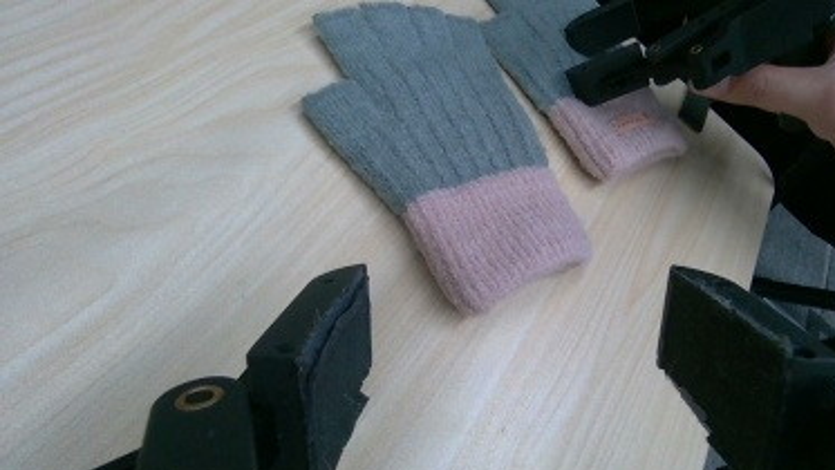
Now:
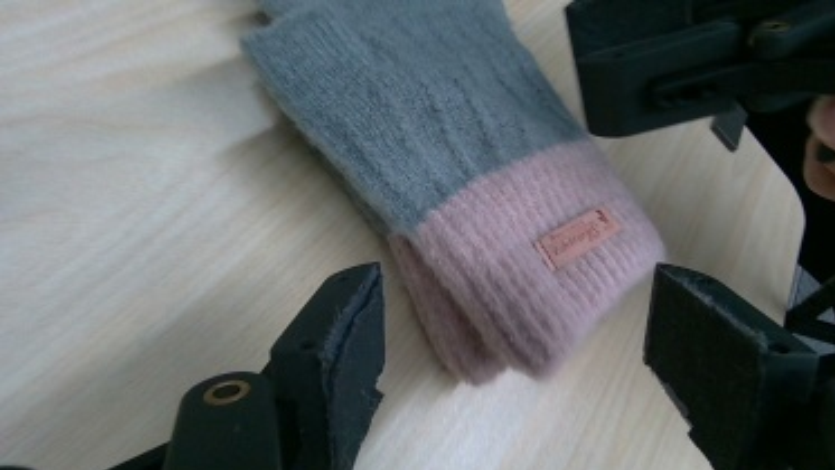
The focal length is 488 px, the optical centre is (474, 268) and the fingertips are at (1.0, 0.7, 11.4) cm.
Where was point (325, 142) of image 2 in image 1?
[350, 160]
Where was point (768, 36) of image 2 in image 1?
[652, 53]
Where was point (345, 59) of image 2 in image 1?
[362, 112]
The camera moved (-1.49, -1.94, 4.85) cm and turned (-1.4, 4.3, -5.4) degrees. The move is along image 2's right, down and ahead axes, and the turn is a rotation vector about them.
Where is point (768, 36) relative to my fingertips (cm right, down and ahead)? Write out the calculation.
Same point in image 1: (652, 53)
Lens distortion: small
With the camera's turn undone = (652, 53) rotated by (1.4, -4.3, 5.4) degrees = (633, 60)
Parallax in x = 633 - 768 = -135 px
Pixels from centre = 633 - 474 = 159 px
Depth = (focal length · move right - pixels from centre · move ahead) / parallax = (488 · (-1.49) - 159 · 4.85) / (-135) = (-727.12 - 771.15) / (-135) = -1498.27 / (-135) = 11.1 cm
Right of the camera = (x - centre x) · depth / focal length = (768 - 474) · 11.1 / 488 = 6.7 cm
Down from the camera = (y - centre y) · depth / focal length = (36 - 268) · 11.1 / 488 = -5.3 cm
From the fingertips = (right, down, depth) - fingertips = (6.7, -5.3, 11.1) - (1.0, 0.7, 11.4) = (5.7, -6.0, -0.3) cm
If I closed now, would that point be between the fingertips? no
